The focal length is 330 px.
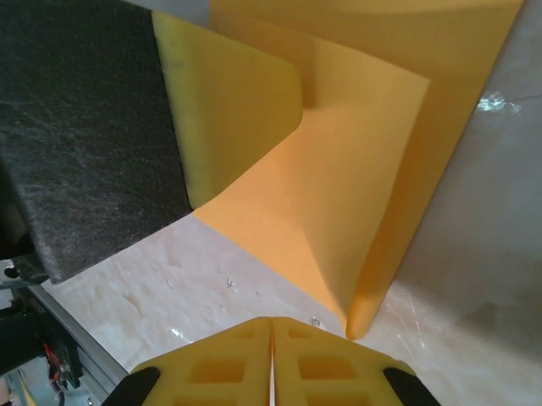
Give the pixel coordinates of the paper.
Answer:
(339, 194)

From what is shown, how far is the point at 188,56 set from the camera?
0.061 meters

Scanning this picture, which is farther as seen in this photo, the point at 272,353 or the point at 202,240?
the point at 202,240

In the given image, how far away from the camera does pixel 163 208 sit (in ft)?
0.216

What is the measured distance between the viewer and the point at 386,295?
0.106 metres

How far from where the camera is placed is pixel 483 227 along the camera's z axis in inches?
3.31

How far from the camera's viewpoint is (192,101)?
6.3 cm

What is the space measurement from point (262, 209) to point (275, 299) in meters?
0.039

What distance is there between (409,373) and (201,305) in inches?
5.26

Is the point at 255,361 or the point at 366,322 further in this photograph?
the point at 366,322

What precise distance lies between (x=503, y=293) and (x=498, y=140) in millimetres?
39

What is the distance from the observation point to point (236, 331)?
0.263ft

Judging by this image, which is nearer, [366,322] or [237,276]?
[366,322]

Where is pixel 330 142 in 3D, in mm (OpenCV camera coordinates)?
(19, -20, 105)

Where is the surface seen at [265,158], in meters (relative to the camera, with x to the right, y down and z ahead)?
(-0.002, -0.018, 0.123)

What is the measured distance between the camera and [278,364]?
0.212 ft

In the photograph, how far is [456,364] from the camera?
3.84 inches
